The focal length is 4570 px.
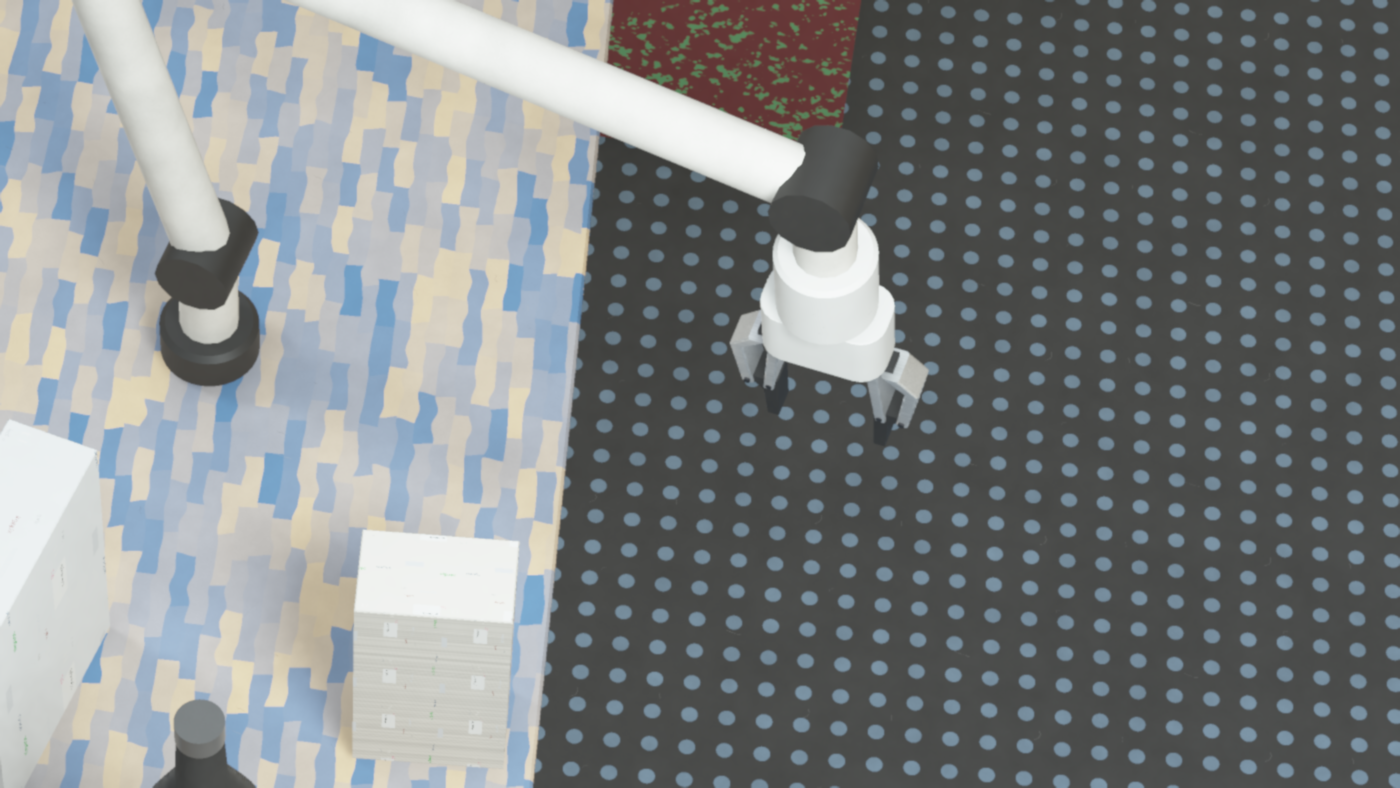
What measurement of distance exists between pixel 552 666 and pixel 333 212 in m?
0.680

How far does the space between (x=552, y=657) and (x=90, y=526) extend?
3.121 feet

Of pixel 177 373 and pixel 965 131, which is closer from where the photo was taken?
pixel 177 373

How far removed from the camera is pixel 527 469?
3.132m

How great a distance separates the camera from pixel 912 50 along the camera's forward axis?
13.803 ft

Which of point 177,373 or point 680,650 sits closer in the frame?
point 177,373

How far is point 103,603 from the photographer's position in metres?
3.003

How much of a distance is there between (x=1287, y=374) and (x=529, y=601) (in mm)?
1157

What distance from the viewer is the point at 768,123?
408.9cm

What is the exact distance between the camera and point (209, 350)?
10.261 ft

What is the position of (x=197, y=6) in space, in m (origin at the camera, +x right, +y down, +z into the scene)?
(-0.367, -0.283, 3.342)

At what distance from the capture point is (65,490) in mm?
2846

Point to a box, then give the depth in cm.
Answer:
(433, 648), 287.6 cm

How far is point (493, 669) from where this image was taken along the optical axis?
2893 mm

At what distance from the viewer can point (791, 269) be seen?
281.0 centimetres

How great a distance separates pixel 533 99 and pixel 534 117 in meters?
0.543

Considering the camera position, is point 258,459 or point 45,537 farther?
point 258,459

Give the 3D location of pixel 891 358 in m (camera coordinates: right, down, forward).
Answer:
(0.122, -0.023, 2.901)
